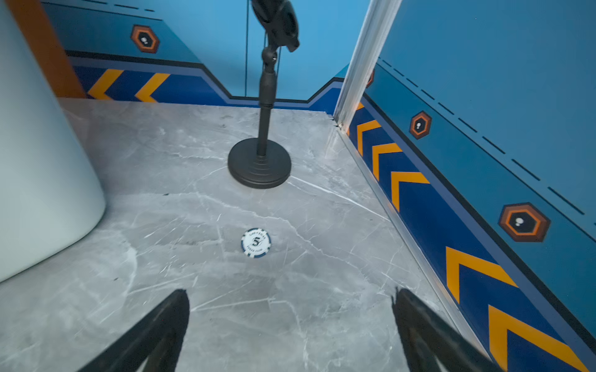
Query: how far is the poker chip seen at (255, 242) in front of gripper along the direction its pointing
Result: ~155 mm
Query: lateral offset of the poker chip seen at (255, 242) from the gripper fingers?
Result: Left: 45 mm
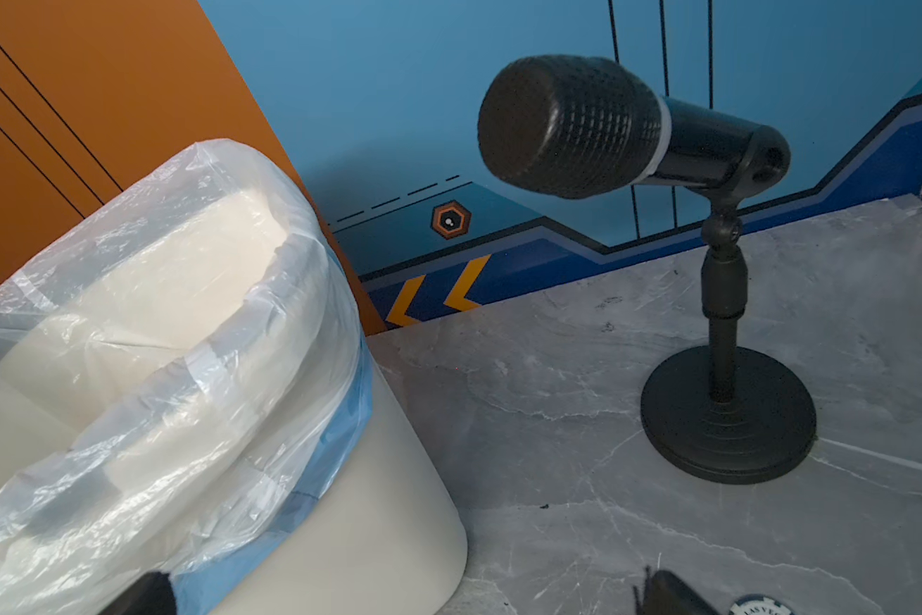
Query: how far is the bin seen at (367, 611) in front of gripper along the direction its pointing
Result: ~133 mm
Query: lateral offset of the bin seen at (367, 611) from the gripper fingers?
Result: Left: 22 mm
